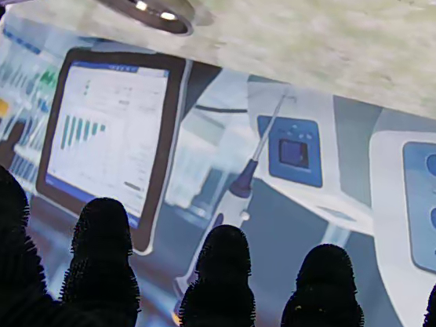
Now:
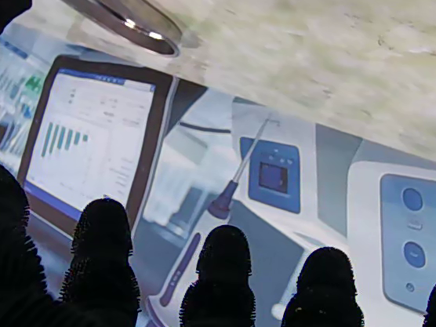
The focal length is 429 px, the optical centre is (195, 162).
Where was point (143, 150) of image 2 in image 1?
[160, 136]
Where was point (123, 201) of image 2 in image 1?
[144, 187]
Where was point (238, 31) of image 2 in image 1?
[252, 1]
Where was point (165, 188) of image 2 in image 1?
[184, 171]
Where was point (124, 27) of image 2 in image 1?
[135, 9]
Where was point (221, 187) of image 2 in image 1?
[241, 166]
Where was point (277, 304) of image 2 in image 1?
hidden
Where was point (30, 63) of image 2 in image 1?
[43, 58]
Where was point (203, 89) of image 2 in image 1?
[217, 70]
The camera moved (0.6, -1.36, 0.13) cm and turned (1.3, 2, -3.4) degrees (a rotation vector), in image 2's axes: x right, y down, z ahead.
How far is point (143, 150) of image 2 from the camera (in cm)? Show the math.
Match in image 1: (160, 136)
Lens distortion: small
Corrected for the turn = (160, 136) rotated by (-1.3, -2, 3.4) degrees = (146, 143)
Disparity in y = 143 - 150 = -7 px, too small to triangulate
Estimated depth ≈ 78.9 cm
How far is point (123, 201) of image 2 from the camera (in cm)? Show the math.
Match in image 1: (144, 187)
Lens distortion: small
Corrected for the turn = (144, 187) rotated by (-1.3, -2, 3.4) degrees = (127, 193)
Disparity in y = 193 - 201 = -8 px, too small to triangulate
Estimated depth ≈ 77.0 cm
